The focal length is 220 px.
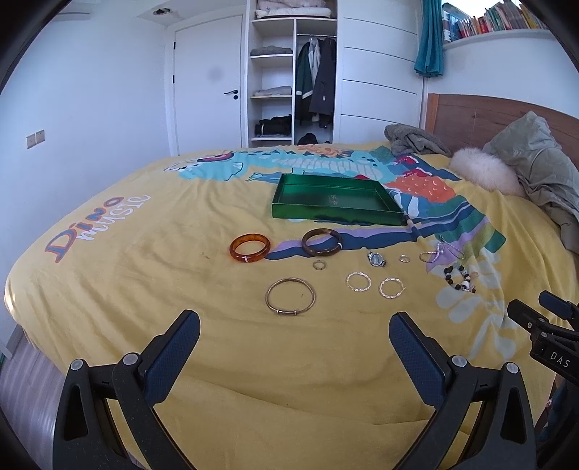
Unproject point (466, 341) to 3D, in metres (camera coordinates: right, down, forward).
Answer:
(0.244, 0.135, 0.224)

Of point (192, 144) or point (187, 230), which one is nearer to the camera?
point (187, 230)

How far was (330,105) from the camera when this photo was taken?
1.485m

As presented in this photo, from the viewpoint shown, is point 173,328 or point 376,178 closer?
point 173,328

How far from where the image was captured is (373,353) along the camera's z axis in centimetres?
23.6

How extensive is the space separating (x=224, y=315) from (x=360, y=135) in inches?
69.04

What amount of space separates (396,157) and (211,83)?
83.06 inches

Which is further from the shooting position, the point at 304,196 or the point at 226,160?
the point at 226,160

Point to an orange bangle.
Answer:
[249, 247]

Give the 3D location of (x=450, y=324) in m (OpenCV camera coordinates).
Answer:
(0.225, 0.112, 0.251)

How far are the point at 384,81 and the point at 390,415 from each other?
6.410 ft

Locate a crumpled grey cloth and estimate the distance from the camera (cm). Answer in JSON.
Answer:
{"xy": [416, 141], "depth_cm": 85.3}

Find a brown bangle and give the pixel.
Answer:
[322,242]

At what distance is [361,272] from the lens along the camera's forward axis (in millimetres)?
356

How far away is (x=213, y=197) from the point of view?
576 mm

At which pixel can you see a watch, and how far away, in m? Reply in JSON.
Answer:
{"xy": [376, 259], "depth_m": 0.383}

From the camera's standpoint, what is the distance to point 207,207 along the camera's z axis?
20.90 inches

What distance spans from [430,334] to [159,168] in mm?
1226

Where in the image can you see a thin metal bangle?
[290,296]

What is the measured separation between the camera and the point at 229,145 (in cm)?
223.0

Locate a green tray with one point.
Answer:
(336, 206)

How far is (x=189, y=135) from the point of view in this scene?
85.12 inches

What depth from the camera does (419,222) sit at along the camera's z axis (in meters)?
0.480
